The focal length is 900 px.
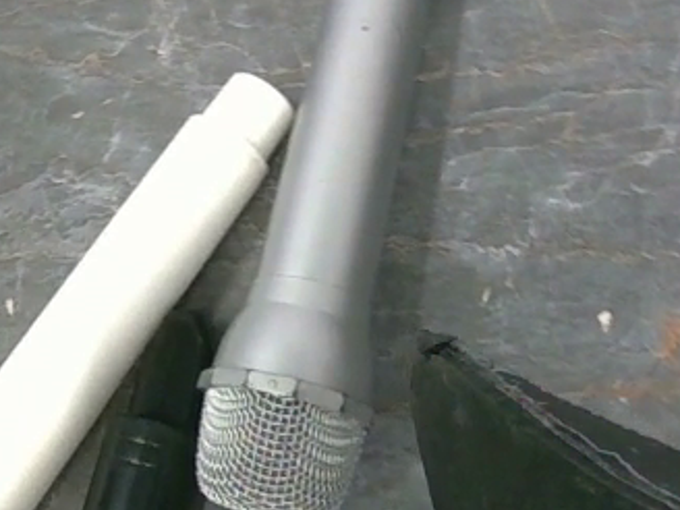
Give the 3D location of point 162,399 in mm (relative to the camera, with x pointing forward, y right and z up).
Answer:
(257, -52, -42)

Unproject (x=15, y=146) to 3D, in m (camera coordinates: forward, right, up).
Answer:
(0.318, -0.120, 0.041)

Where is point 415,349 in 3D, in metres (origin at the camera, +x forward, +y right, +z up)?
(0.279, 0.021, -0.028)

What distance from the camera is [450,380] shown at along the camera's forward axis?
0.136m

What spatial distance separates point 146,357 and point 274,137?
8.2 cm

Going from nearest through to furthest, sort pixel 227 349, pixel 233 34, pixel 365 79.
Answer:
pixel 227 349 → pixel 365 79 → pixel 233 34

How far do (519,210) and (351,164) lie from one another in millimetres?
57

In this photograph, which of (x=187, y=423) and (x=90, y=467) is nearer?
(x=187, y=423)

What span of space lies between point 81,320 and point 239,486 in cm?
7.2

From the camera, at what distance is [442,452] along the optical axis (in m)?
0.138

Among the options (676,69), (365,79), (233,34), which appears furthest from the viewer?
(233,34)

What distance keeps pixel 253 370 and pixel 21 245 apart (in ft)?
0.387

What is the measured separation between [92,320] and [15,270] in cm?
5.8

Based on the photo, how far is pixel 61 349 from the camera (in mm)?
259

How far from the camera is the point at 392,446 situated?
271mm

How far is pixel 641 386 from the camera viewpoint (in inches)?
10.59

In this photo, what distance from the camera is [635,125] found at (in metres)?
0.292

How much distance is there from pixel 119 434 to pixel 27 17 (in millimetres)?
176

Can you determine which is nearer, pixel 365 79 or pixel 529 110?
pixel 365 79

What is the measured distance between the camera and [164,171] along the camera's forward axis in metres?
0.279

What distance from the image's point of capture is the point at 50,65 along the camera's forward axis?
1.070ft

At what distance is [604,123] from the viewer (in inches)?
11.56
